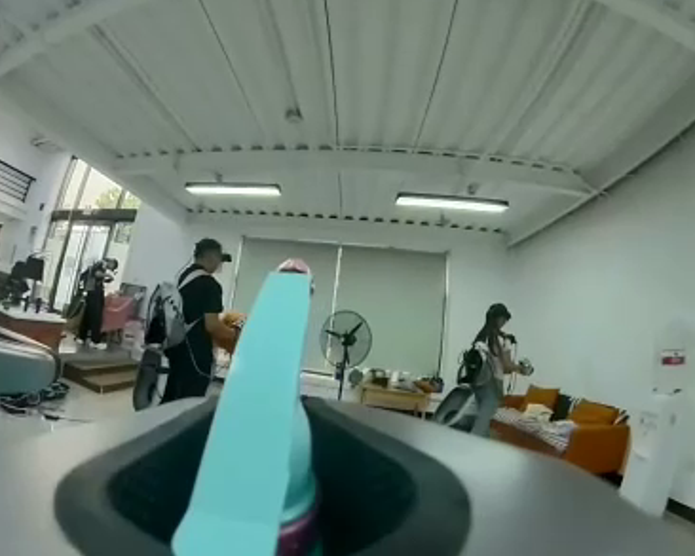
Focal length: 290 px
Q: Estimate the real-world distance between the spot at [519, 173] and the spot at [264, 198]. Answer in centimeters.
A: 321.1
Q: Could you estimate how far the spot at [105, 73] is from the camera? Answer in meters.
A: 1.425
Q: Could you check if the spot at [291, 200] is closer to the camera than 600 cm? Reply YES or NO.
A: YES
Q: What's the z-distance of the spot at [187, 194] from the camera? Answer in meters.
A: 3.917
